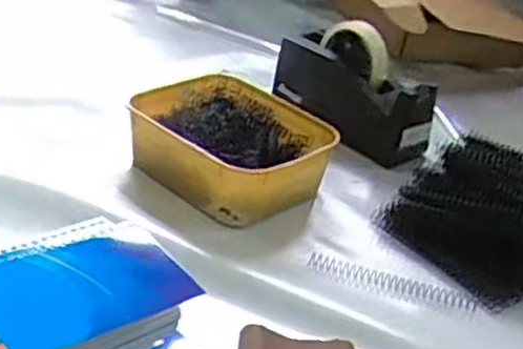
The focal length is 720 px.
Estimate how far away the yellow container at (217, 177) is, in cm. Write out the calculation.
Edge pixels: (130, 98), (315, 196)
Real size ≈ 22.0 cm
Size in the image = √((315 − 130)² + (196 − 98)²) = 209 px
Depth = focal length × real size ÷ size in the image = 720 × 22.0 ÷ 209 = 75.8 cm
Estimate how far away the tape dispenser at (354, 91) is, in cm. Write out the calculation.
Edge pixels: (281, 41), (429, 140)
Real size ≈ 20.8 cm
Size in the image = √((429 − 281)² + (140 − 41)²) = 178 px
Depth = focal length × real size ÷ size in the image = 720 × 20.8 ÷ 178 = 84.1 cm
